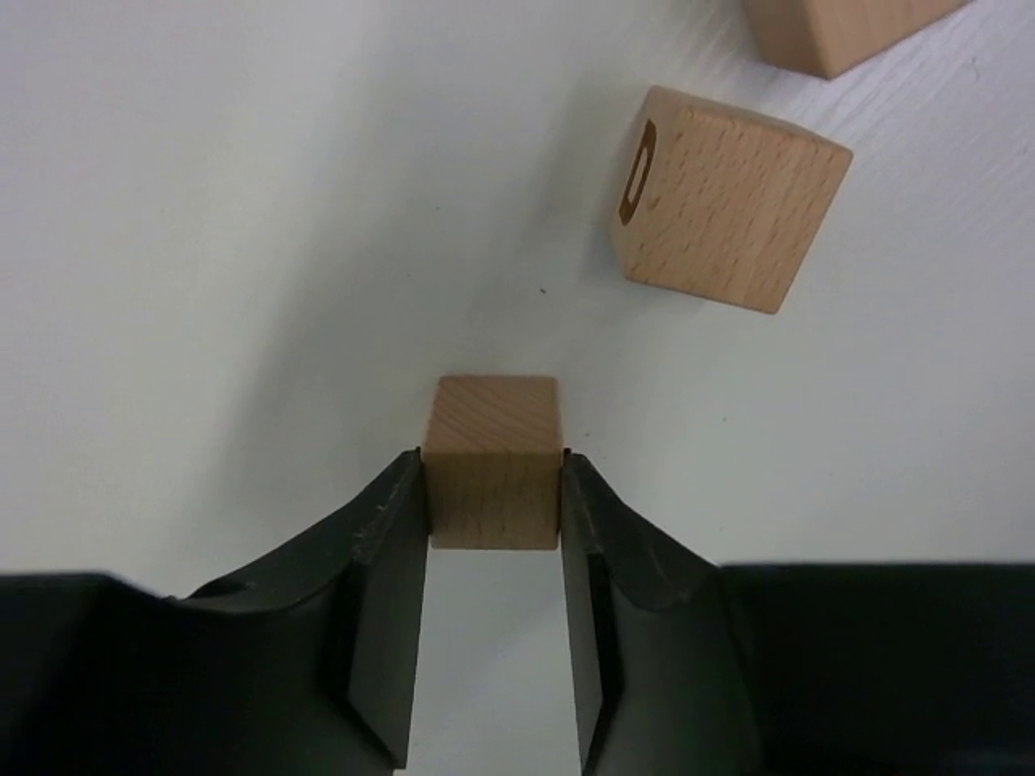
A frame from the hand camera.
[request] Would taping a card over the left half of the image leave the small light-tan plain wooden cube near (731, 186) mostly uncovered?
[reply] Yes.
[request] Someone behind the camera is looking at the placed block near (494, 445). Which way should they turn their head to see the small light-tan plain wooden cube near (731, 186), left or right?
[reply] Right.
